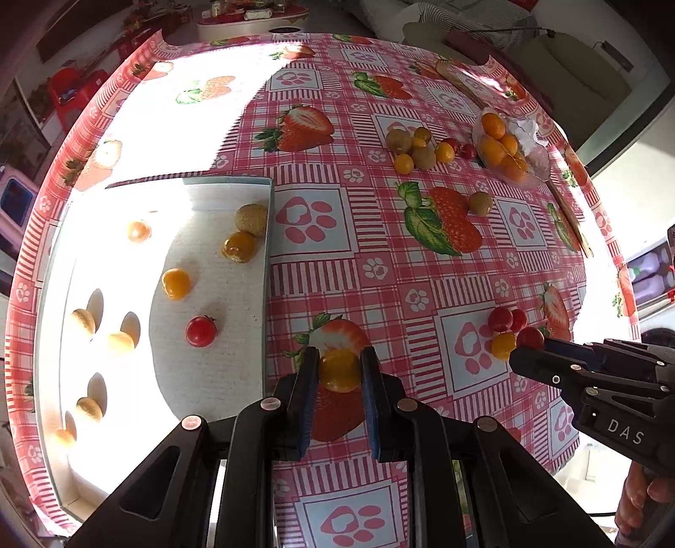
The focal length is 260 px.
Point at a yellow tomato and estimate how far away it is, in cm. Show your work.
Pixel: (338, 370)
Edges: (340, 348), (340, 393)
Span in the image = 393 - 348 = 45 px
Physical span: about 2.1 cm
Depth = focal length * physical span / span in the image = 260 * 2.1 / 45 = 12.1 cm
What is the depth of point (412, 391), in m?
0.17
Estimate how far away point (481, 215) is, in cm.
22.5
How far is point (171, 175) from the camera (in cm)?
19.5
